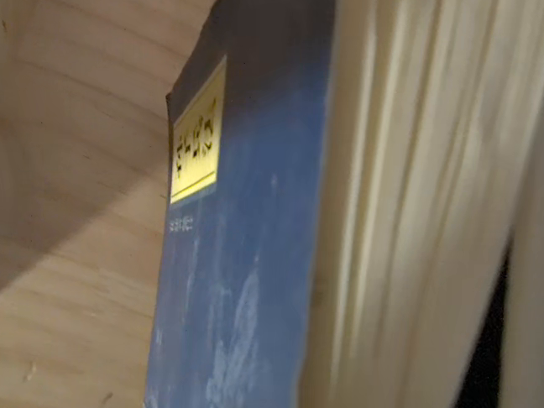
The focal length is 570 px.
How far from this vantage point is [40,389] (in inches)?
8.85

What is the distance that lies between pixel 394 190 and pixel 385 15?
1.7cm

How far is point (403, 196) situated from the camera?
60 millimetres

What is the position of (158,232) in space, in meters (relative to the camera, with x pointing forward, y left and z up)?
(0.244, 0.050, -0.011)

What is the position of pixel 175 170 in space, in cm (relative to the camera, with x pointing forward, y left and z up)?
(19.1, 3.3, 1.1)

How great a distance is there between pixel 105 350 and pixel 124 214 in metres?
0.054

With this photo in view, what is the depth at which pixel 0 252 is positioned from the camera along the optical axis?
0.221 m

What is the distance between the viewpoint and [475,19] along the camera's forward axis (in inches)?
2.40

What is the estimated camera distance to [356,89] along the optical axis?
0.059 meters

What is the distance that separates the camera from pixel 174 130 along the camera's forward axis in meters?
0.211

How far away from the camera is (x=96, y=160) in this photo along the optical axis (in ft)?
0.775

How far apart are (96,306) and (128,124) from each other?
7.4cm

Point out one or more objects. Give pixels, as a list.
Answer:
- small yellow label (201, 139)

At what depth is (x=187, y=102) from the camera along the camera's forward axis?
6.73 inches
